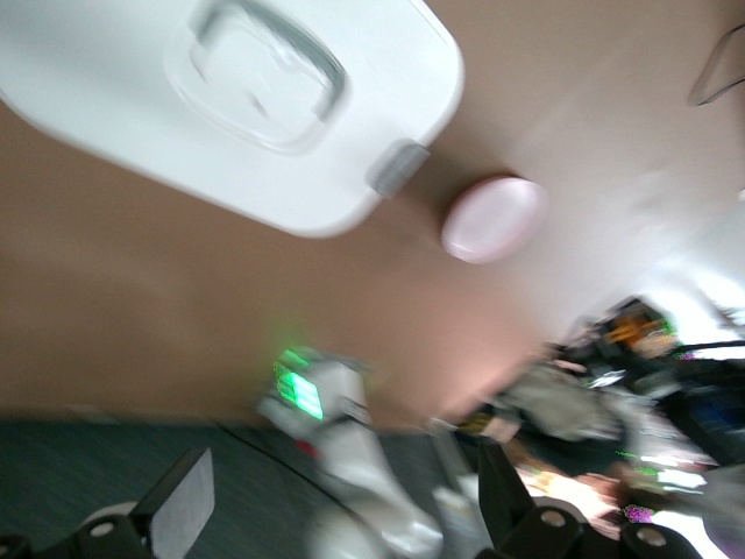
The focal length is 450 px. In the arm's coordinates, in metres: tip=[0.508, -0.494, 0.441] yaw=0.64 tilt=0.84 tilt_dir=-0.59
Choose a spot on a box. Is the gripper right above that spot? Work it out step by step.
Box: at (232, 105)
Where the gripper would land: (224, 88)
Offset right in the image: about 0.003 m
Offset up in the image: about -0.014 m
Image right, in the arm's axes = (cos(yaw), sin(yaw)) = (cos(0.64), sin(0.64)) = (0.802, 0.597)
Image up, in the arm's axes = (-sin(yaw), cos(yaw)) = (-0.597, 0.802)
Move = offset right * image right + offset up * image up = 0.003 * (0.802, 0.597) + (-0.014) * (-0.597, 0.802) = (0.011, -0.009) m
New position = tip + move = (0.508, -0.494) + (0.011, -0.009) = (0.519, -0.503) m
Distance to move = sqrt(0.011^2 + (-0.009)^2) = 0.014 m
Lined up (within 0.02 m)? 0.014 < 0.02, so yes
